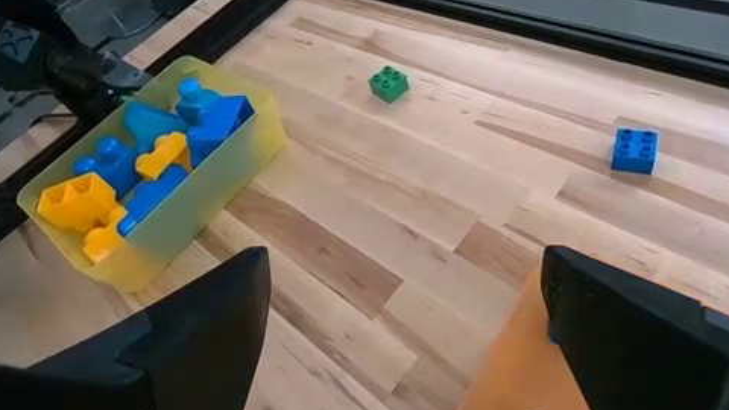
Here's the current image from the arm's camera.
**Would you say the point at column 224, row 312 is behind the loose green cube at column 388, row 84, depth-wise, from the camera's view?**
No.

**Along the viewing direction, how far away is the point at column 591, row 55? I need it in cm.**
51.9

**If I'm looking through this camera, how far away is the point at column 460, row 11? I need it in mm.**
611

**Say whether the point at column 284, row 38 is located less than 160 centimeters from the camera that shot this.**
Yes.

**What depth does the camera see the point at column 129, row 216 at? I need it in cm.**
47.2

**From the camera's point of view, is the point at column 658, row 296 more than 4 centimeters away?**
Yes.

